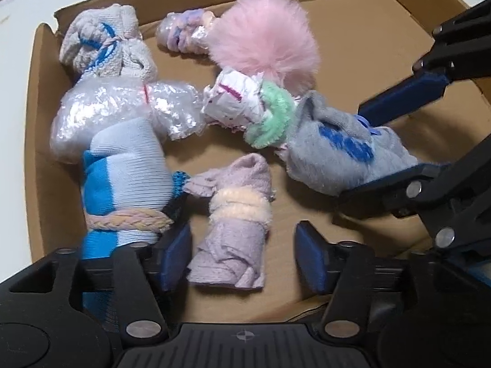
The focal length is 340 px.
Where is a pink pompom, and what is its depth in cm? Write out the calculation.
Position in the image: (264, 35)
Edge pixels: (219, 19), (319, 56)
Span in pixels = sqrt((319 - 219)**2 + (56 - 19)**2) = 107 px
Real span ~ 6.4 cm
Depth = focal length * real span / span in pixels = 340 * 6.4 / 107 = 20.3 cm
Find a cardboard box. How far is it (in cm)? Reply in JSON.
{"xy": [374, 9], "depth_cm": 27.6}
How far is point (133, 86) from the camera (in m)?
0.176
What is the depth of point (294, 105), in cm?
17.6
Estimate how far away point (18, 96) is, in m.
0.236
